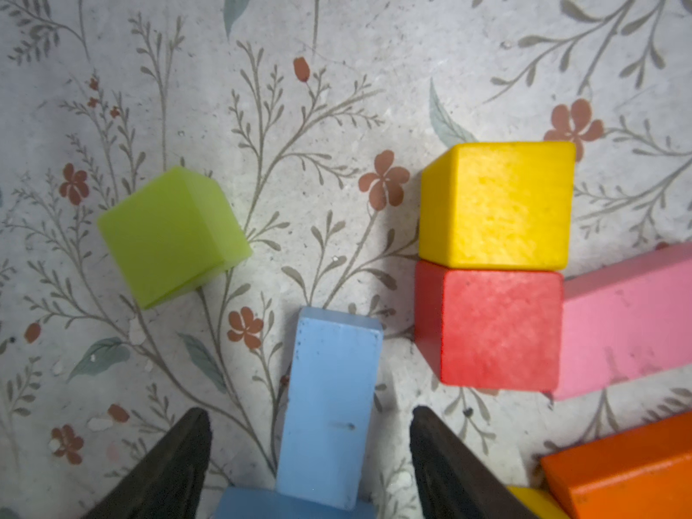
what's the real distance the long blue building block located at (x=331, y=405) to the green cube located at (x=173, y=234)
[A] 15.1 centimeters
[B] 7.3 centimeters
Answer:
[B]
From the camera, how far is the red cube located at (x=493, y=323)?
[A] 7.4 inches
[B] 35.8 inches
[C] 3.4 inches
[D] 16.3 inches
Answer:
[C]
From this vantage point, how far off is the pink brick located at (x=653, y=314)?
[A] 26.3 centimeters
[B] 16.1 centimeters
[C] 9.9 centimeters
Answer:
[C]
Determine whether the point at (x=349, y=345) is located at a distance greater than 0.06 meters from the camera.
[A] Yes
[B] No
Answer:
[A]
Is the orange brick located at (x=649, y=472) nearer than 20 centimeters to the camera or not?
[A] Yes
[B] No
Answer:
[A]
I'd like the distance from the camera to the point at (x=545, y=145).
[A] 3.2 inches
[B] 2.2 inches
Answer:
[A]
